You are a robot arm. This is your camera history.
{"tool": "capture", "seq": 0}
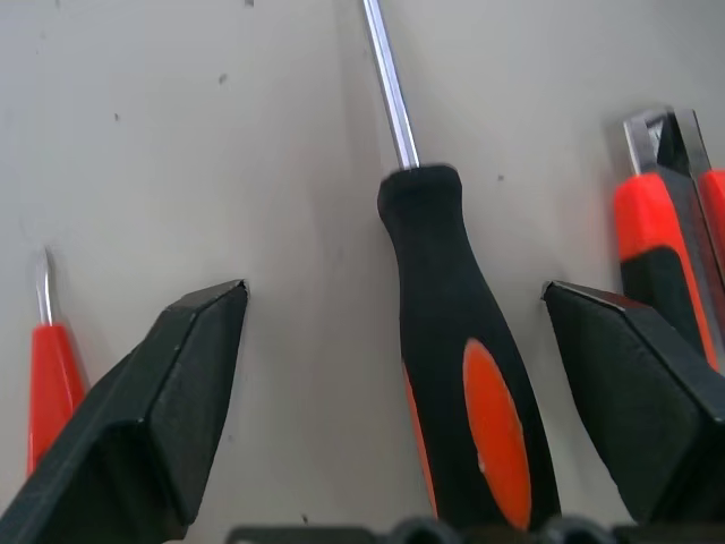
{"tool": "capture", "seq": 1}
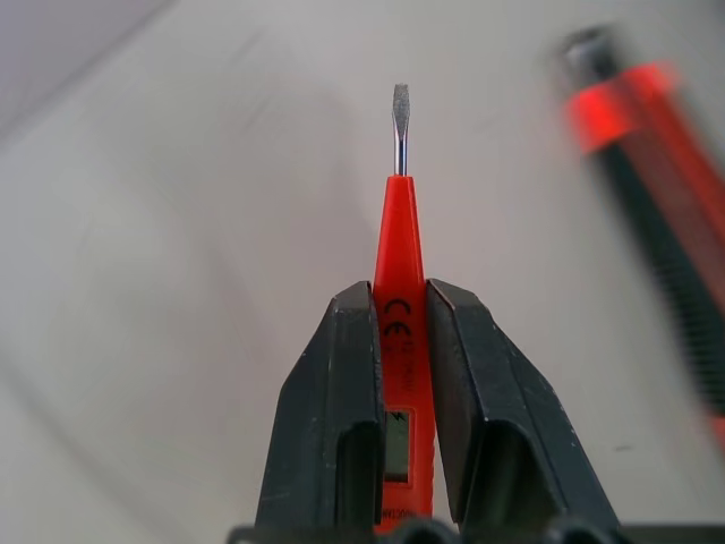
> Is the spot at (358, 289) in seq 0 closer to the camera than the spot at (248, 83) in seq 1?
yes
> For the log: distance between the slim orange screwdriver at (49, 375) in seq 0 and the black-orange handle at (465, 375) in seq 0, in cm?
approx. 9.0 cm
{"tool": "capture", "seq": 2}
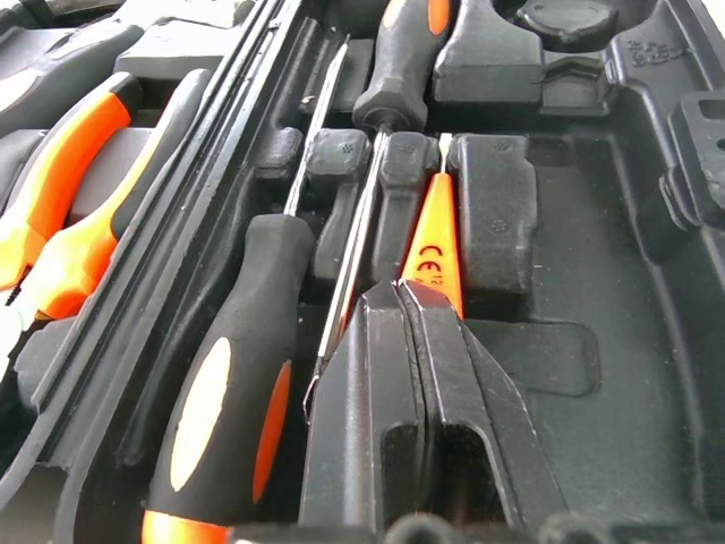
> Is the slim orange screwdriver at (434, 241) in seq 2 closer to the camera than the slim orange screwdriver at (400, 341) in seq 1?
no
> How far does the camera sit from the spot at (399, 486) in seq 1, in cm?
approx. 9.0 cm
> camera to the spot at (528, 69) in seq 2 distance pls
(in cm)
approx. 14.5 cm
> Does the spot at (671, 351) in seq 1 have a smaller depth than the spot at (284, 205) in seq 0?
no
